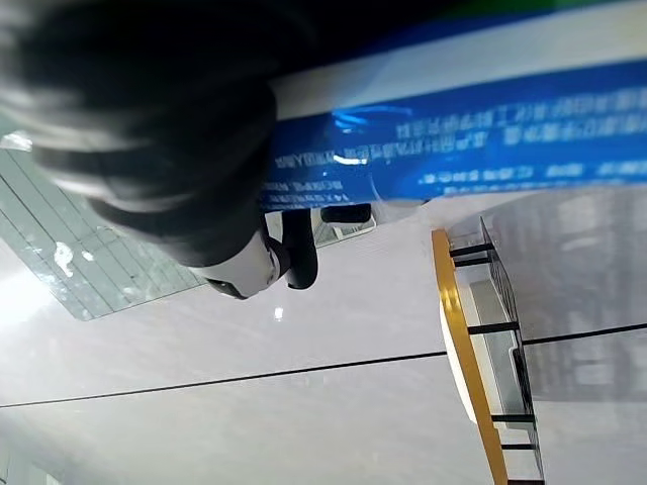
| pixel column 555, row 214 observed depth (metres) | 0.331 |
| range to pixel column 86, row 355 (metres) | 0.627 |
| lens-to-pixel column 396, row 38 distance (metres) | 0.061 |
| true distance pixel column 76, row 231 to pixel column 513, row 65 (metres) | 0.553 |
| farthest of pixel column 76, row 231 and pixel column 195, row 249 | pixel column 76, row 231 |
| more remote of pixel column 513, row 65 and pixel column 200, row 335 | pixel column 200, row 335 |
| pixel column 86, row 355 ↔ pixel column 200, row 335 distance (metres) | 0.278 |
